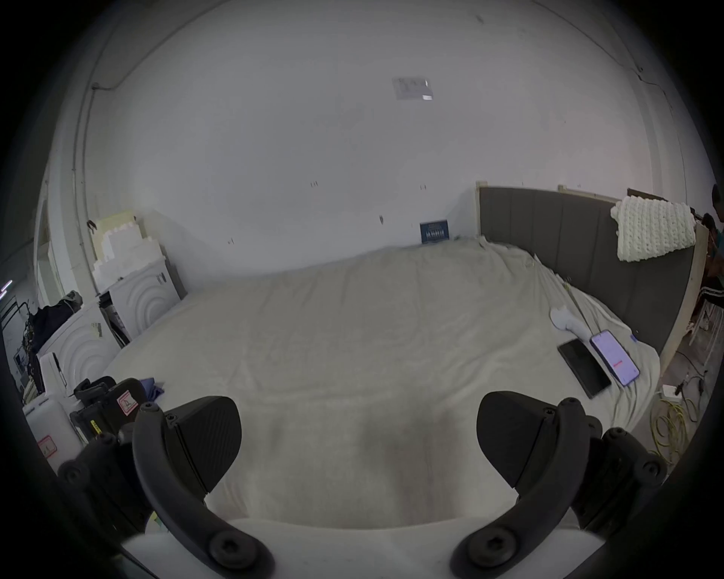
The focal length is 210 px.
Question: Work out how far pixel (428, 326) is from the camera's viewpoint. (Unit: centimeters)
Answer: approx. 52.3 centimeters

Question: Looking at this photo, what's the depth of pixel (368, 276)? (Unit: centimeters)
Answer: approx. 88.0 centimeters

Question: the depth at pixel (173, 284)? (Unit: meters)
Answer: approx. 1.224 meters

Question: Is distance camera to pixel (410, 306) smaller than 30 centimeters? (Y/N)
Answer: N

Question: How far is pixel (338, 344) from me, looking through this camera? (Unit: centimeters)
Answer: approx. 53.2 centimeters

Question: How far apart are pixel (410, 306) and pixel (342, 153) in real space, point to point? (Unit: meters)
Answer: approx. 0.940 meters

